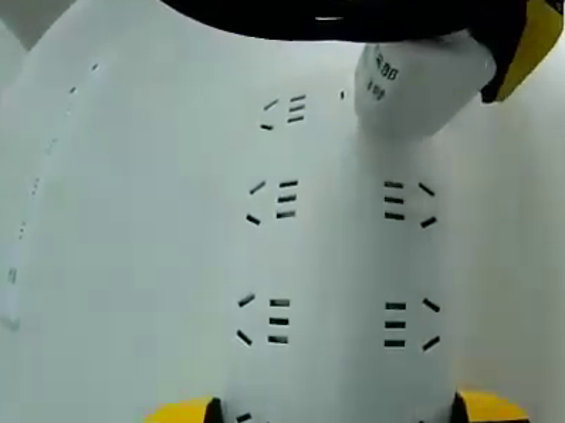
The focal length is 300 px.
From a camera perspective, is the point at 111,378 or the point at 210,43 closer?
the point at 111,378

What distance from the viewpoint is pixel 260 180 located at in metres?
0.149

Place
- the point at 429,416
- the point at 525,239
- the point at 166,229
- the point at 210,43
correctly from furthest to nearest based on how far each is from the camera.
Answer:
the point at 210,43 > the point at 166,229 > the point at 525,239 > the point at 429,416

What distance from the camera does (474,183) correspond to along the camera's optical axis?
0.425ft

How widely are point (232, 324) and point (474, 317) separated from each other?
0.110 metres

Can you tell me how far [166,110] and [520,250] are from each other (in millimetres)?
231

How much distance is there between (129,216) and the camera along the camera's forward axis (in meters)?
0.166

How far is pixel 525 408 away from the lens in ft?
0.274

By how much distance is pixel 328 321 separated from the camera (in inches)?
4.44

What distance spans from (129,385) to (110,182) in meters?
0.128

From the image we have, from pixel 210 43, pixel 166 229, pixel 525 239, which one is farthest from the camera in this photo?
pixel 210 43

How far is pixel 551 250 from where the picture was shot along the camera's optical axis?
0.355 ft

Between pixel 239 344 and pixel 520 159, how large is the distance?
17.8 cm

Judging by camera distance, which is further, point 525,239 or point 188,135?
point 188,135

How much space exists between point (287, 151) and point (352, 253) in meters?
0.063

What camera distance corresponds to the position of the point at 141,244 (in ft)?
0.514

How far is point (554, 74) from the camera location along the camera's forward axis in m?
0.149

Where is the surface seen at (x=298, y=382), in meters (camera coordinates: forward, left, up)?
(0.106, -0.005, -0.068)

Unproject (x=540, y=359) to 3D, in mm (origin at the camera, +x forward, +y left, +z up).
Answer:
(91, -123, -67)

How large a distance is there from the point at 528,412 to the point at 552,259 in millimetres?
81

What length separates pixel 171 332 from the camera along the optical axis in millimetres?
134

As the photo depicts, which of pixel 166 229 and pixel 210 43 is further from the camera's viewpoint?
pixel 210 43

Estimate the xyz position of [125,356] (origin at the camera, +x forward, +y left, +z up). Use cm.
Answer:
(13.6, 9.0, -7.4)
